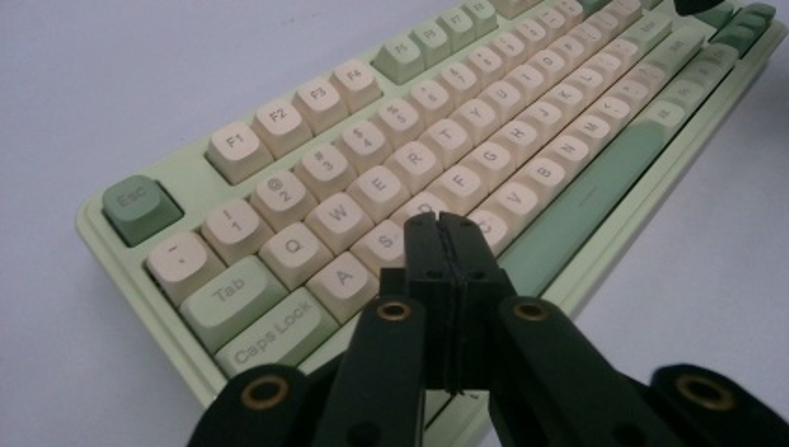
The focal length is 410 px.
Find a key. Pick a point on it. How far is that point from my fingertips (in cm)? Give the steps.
Where the fingertips would meet: at (429, 250), depth ≈ 11.4 cm
Key: at (343, 282), depth ≈ 12.6 cm
Forward = object depth - fingertip depth = 12.6 - 11.4 = 1.2 cm
Right of the fingertips ≈ -2.6 cm
Down from the fingertips ≈ 1.1 cm
Total distance = √(forward² + right² + down²) = √(1.2² + (-2.6)² + 1.1²) = 3.1 cm
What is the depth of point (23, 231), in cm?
16.3
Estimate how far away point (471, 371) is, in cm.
7.4
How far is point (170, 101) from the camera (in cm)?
21.0
